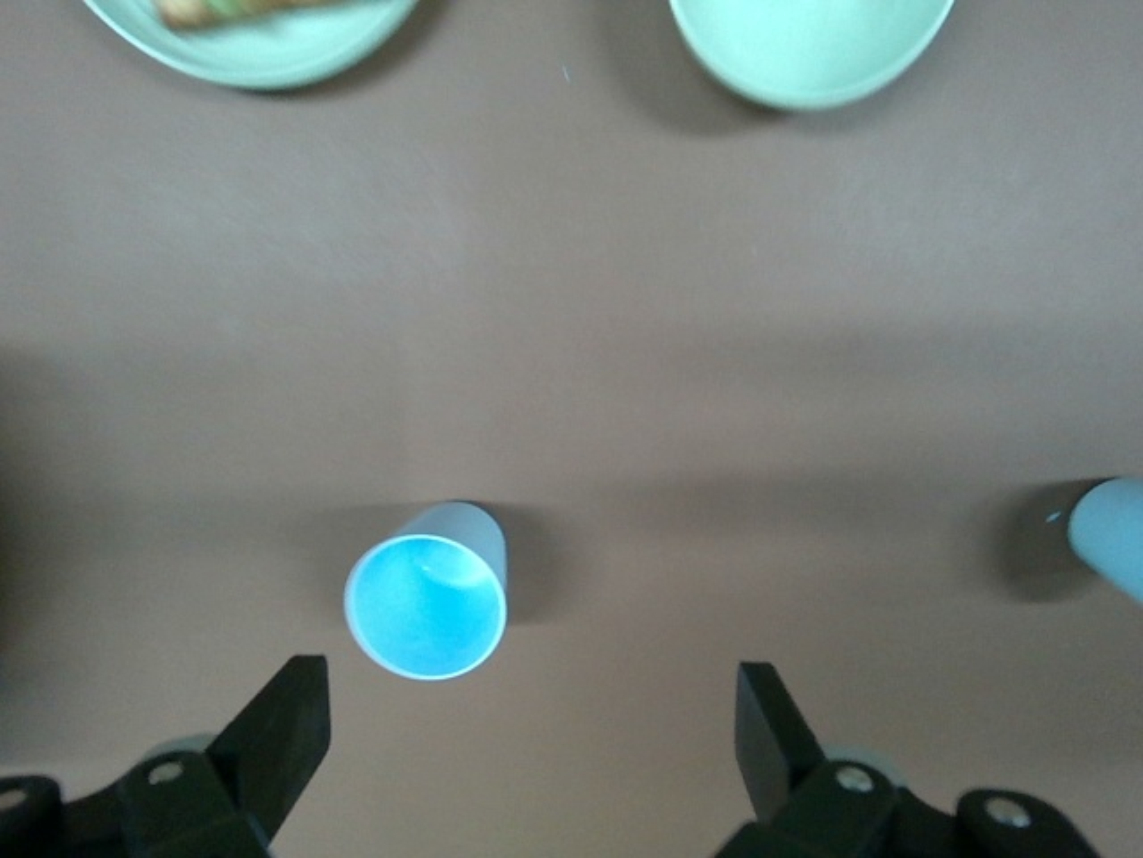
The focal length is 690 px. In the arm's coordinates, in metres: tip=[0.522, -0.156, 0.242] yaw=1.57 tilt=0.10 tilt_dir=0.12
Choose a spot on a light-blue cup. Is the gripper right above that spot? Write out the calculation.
Light-blue cup: at (425, 590)
Where the gripper would land: (554, 464)
Offset right in the image ≈ -0.077 m
Offset up in the image ≈ -0.071 m
Image right, in the arm's axes = (cos(yaw), sin(yaw)) = (cos(1.57), sin(1.57)) = (0.001, 1.000)
Image up, in the arm's axes = (-sin(yaw), cos(yaw)) = (-1.000, 0.001)
Move = offset right * image right + offset up * image up = -0.077 * (0.001, 1.000) + (-0.071) * (-1.000, 0.001) = (0.071, -0.077) m
Target = tip + move = (0.522, -0.156) + (0.071, -0.077) = (0.593, -0.233) m
Distance to move = sqrt(0.071^2 + (-0.077)^2) = 0.105 m
Lined up (within 0.02 m)? 0.105 >= 0.02, so no
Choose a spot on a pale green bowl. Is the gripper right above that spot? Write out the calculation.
Pale green bowl: at (792, 54)
Where the gripper would land: (554, 464)
Offset right in the image ≈ 0.123 m
Offset up in the image ≈ 0.213 m
Image right, in the arm's axes = (cos(yaw), sin(yaw)) = (cos(1.57), sin(1.57)) = (0.001, 1.000)
Image up, in the arm's axes = (-sin(yaw), cos(yaw)) = (-1.000, 0.001)
Move = offset right * image right + offset up * image up = 0.123 * (0.001, 1.000) + 0.213 * (-1.000, 0.001) = (-0.213, 0.123) m
Target = tip + move = (0.522, -0.156) + (-0.213, 0.123) = (0.309, -0.033) m
Distance to move = sqrt((-0.213)^2 + 0.123^2) = 0.246 m
Lined up (within 0.02 m)? 0.246 >= 0.02, so no
